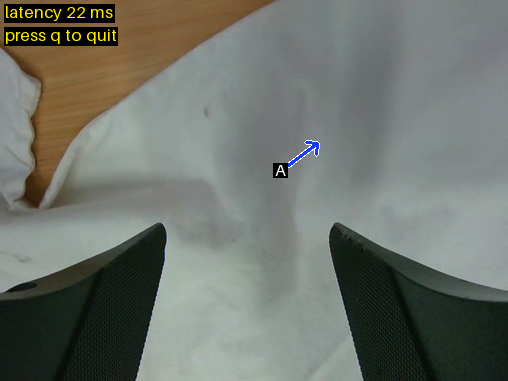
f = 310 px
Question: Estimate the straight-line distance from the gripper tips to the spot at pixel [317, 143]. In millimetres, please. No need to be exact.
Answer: around 64 mm

